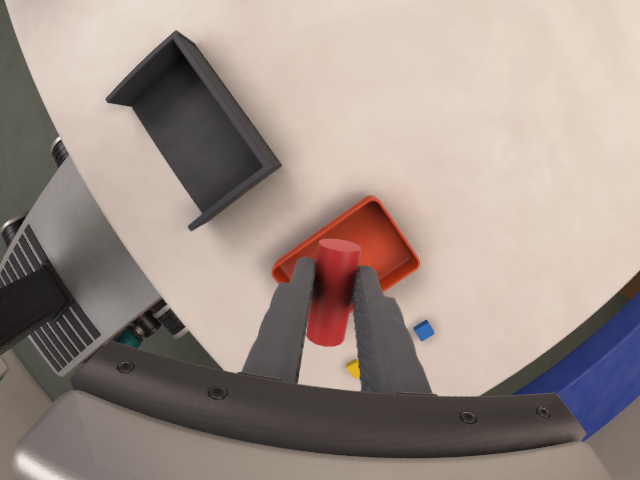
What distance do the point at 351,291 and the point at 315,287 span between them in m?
0.022

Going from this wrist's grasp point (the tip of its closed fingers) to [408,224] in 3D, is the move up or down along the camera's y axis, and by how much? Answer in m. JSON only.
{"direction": "up", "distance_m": 0.044}

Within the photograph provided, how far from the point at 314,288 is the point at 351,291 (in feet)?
0.074

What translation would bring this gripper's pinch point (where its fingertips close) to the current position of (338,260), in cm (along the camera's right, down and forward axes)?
(0.2, -1.3, -1.9)

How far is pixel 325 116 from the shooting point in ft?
1.199

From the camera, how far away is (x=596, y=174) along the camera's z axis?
14.13 inches

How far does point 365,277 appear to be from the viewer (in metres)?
0.183

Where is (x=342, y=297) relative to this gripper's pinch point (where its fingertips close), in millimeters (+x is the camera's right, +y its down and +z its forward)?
(4, 9, -12)

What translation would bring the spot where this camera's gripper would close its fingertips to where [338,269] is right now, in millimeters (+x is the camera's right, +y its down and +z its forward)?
(2, -8, -18)

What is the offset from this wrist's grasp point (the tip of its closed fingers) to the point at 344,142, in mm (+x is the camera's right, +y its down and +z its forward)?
(19, -137, 165)

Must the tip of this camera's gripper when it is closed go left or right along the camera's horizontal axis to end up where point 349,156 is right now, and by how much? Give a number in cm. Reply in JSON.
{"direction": "right", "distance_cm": 2.5}

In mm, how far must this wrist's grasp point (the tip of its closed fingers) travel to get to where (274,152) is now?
223

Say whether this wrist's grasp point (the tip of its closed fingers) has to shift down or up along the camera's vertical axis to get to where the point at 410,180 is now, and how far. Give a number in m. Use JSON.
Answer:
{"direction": "up", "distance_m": 0.095}

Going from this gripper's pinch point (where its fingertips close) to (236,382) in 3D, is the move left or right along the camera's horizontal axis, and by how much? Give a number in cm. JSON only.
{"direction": "left", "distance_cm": 2.8}

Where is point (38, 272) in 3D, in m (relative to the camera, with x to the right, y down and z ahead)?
(-0.621, 0.072, 0.545)

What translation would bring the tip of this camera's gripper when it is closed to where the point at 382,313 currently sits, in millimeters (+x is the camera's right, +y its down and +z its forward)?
(18, 7, -67)

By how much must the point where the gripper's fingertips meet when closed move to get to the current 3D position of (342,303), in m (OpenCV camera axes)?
(0.005, 0.013, -0.010)

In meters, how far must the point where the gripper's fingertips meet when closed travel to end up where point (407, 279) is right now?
0.230

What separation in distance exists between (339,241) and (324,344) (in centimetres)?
6.6

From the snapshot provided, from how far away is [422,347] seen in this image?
43.6cm
